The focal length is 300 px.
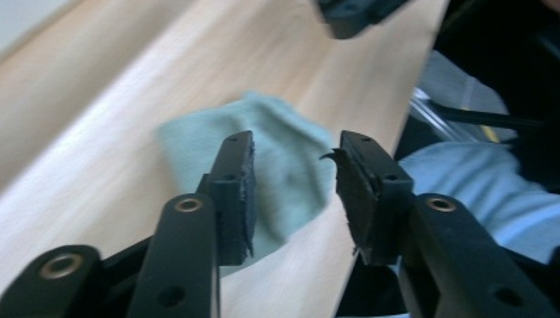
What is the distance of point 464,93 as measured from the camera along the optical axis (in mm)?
1191

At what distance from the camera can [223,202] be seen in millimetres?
79

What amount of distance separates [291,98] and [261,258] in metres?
0.106

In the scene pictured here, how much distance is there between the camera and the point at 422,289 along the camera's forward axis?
70mm

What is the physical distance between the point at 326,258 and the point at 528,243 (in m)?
0.200

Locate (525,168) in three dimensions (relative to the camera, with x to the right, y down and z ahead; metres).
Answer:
(0.283, 0.011, 0.352)

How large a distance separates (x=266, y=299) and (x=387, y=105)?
171mm

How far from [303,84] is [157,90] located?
97mm

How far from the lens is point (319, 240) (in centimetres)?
18.7

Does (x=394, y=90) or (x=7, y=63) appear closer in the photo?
(x=7, y=63)

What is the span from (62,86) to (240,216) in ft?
0.440

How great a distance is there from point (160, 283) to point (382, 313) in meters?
0.258

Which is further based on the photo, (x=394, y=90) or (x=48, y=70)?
(x=394, y=90)

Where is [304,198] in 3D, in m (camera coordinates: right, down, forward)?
(0.015, 0.024, 0.184)

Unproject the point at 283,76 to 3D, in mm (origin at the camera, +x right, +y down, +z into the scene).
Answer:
(2, -57, 211)

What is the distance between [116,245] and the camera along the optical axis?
0.143 metres

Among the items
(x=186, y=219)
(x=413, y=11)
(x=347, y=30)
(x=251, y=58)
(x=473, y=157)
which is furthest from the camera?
(x=473, y=157)

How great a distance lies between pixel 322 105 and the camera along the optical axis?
0.217m

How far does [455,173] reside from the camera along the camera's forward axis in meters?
0.329

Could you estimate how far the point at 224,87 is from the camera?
19.0 cm

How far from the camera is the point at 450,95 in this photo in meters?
1.153

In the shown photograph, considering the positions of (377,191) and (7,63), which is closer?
(377,191)

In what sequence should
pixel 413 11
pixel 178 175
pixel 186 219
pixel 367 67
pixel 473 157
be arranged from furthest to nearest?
pixel 473 157 > pixel 413 11 > pixel 367 67 > pixel 178 175 > pixel 186 219
